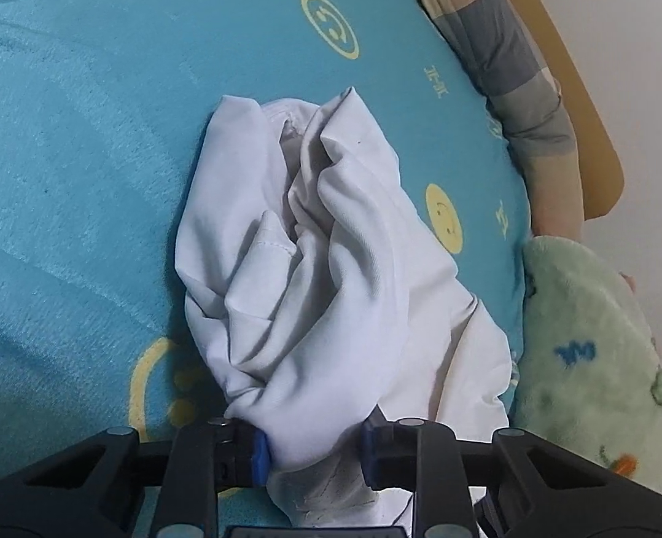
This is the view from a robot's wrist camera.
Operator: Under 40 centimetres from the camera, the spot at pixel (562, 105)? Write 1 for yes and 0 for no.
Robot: 0
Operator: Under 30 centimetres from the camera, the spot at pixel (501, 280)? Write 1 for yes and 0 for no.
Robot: 0
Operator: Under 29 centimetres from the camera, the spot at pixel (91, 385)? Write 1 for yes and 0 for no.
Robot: 1
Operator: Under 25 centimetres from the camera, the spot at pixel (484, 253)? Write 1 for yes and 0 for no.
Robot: 0
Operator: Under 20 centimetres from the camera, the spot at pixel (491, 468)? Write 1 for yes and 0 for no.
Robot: 1
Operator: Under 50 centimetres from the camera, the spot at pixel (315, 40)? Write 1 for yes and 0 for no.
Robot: 1
